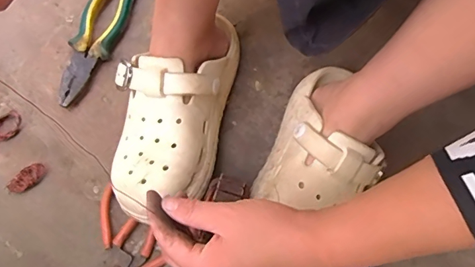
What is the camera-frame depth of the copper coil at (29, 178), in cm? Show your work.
Edge pixels: (9, 191), (44, 165)
True size across the view ~ 5.0 cm
Size in the image = sqrt((44 - 9)**2 + (191 - 165)**2) = 44 px
Focal length ~ 430 px
Depth = focal length * true size / size in the image = 430 * 5.0 / 44 = 48.9 cm
